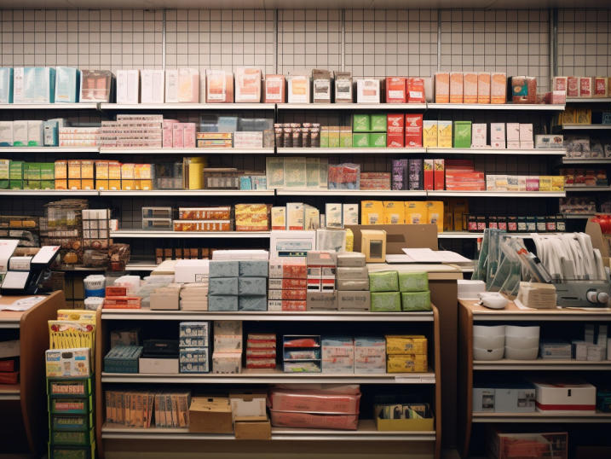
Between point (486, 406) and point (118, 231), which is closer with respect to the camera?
point (486, 406)

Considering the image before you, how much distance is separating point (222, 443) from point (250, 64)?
4427mm

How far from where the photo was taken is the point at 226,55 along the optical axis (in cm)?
641

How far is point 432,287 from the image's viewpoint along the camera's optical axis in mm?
3522

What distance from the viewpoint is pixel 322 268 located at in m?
3.38

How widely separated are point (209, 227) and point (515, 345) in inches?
125

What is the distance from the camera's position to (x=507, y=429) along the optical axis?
3.62m

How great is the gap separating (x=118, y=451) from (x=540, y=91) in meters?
5.83

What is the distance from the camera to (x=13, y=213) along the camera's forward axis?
6324mm

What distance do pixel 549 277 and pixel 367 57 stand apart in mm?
3747

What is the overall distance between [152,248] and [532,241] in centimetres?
417

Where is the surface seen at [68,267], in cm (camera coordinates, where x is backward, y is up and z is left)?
(-558, -38, 239)

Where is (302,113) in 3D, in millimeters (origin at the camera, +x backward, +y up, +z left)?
(-6314, 1290, 31)

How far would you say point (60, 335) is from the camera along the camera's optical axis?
3.38 m

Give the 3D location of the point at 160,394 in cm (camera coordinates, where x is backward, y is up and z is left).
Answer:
(-337, -99, 87)

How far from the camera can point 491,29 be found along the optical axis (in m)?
6.55

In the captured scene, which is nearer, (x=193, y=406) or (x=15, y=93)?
(x=193, y=406)

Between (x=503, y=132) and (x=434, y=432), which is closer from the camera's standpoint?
(x=434, y=432)

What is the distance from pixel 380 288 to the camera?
3.38 metres

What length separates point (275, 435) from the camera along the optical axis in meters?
3.32

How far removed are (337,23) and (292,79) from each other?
1.20m
